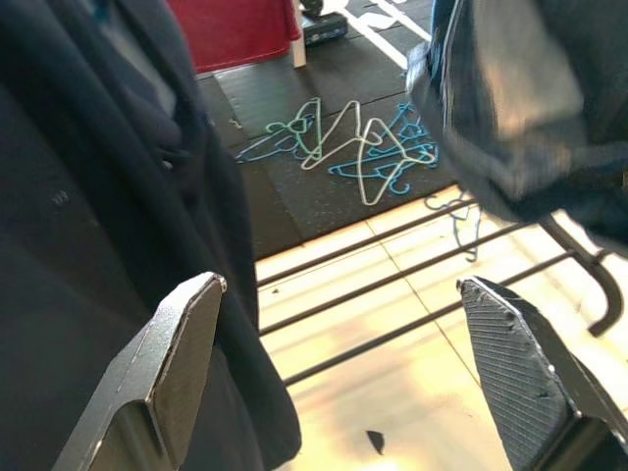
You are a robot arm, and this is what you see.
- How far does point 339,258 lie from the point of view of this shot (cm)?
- 97.0 centimeters from the camera.
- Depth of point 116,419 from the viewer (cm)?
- I'd say 6.3 centimeters.
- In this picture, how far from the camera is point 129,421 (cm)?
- Close to 6.5 centimeters.
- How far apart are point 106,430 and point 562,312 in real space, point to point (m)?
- Roughly 0.977 meters.
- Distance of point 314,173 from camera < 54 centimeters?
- no
